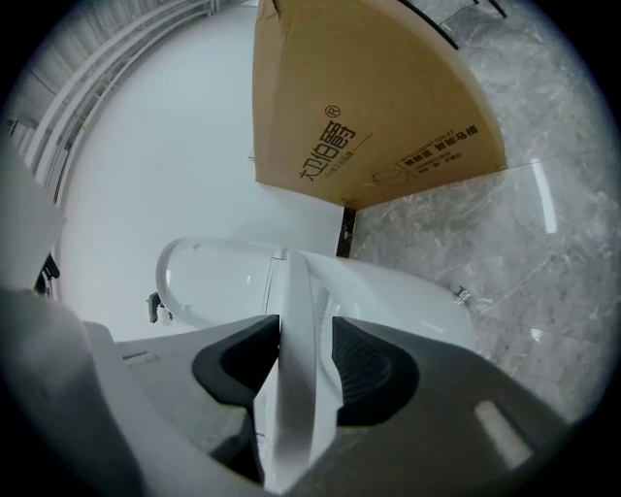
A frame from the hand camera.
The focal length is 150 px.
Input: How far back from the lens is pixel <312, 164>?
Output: 48.4 cm
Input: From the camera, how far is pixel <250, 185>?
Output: 74.6 cm
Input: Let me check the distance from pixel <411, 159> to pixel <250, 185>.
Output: 74.5 cm
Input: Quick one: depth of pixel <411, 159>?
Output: 34.2 cm
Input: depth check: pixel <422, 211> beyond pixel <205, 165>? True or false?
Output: False
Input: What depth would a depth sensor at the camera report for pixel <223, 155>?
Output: 70.4 cm
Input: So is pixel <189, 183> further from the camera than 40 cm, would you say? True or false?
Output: True
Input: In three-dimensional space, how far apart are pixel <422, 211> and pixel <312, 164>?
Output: 47.5 cm
